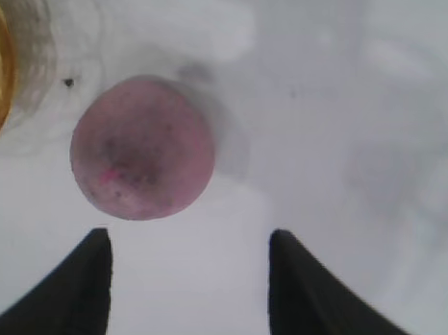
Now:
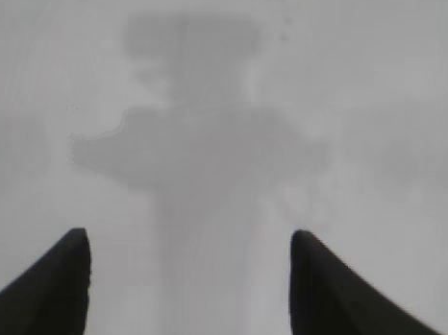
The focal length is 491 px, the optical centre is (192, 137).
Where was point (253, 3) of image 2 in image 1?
out of view
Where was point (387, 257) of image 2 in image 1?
out of view
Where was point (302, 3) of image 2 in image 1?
out of view
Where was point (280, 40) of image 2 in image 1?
out of view
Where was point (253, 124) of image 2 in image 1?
out of view
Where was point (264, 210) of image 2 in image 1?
out of view
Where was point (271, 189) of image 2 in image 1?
out of view
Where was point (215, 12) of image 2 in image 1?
out of view
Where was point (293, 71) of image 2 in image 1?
out of view
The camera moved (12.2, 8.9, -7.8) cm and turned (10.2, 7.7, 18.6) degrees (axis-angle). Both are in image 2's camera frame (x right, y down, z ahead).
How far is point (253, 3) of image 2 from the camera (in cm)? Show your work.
Match in image 1: out of view, so can't triangulate
Estimated depth ~ 33.2 cm
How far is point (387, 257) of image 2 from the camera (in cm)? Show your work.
Match in image 1: out of view, so can't triangulate
Estimated depth ~ 35.2 cm
